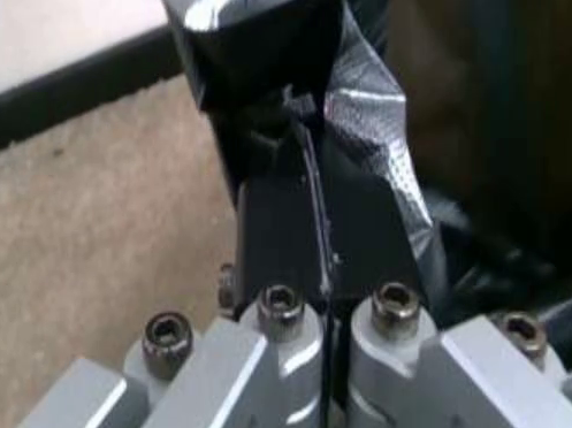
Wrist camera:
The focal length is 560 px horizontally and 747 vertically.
1. Tell me which of the spot at pixel (59, 7) and the spot at pixel (464, 415) is more distant from the lens.
The spot at pixel (59, 7).
2. camera to the spot at pixel (89, 161) distance pls
Answer in centimetres.
53.3 cm, roughly.
3. So how far away from us is the spot at pixel (98, 230) in this picture, in centimetres?
Looks like 49.6 cm.
4. Judge whether the spot at pixel (203, 398) lies more than 3.7 cm away from the camera. Return a boolean.
true
5. Give me the depth of the spot at pixel (143, 13). Answer in centimetres.
Depth: 53.2 cm.
6. Next, the distance between the spot at pixel (89, 161) and the spot at pixel (203, 398). Answer in centimetres.
Around 49.0 cm, point to point.
7. What's the z-distance of the spot at pixel (67, 297) from the camera, in centimetres?
I'd estimate 46.6 cm.
